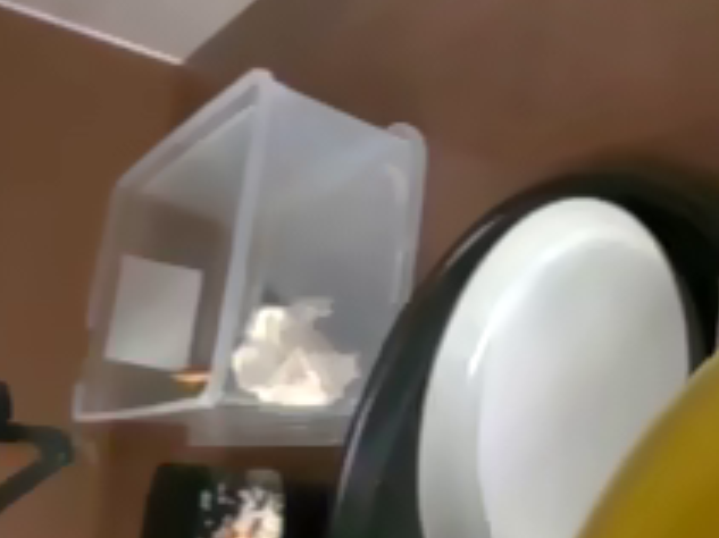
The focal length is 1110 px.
> Nearer to camera: the surface at x=328, y=526, or the surface at x=553, y=386?
the surface at x=553, y=386
> Estimate depth: the surface at x=693, y=131. (Unit: centimeters)
~45.1 centimeters
> If I'm looking through this camera, how far away is the surface at x=553, y=457 (centimeters)?
~46.9 centimeters
> What distance is the surface at x=468, y=171 from the camera at (centimeters)?
~61.8 centimeters
> What's the camera depth reading for the surface at x=25, y=376 (centimeters)?
~115.2 centimeters
> How far back from the lens is the surface at x=502, y=80 (centimeters)?
~61.1 centimeters
